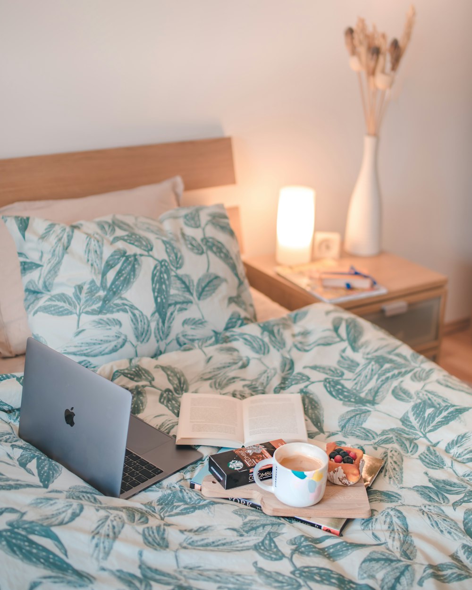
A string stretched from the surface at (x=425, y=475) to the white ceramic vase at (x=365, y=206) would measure 1.1 m.
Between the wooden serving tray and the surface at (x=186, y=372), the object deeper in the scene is the surface at (x=186, y=372).
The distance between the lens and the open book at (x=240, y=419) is 1.6 m.
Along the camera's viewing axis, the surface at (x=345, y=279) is 2.2 m out.
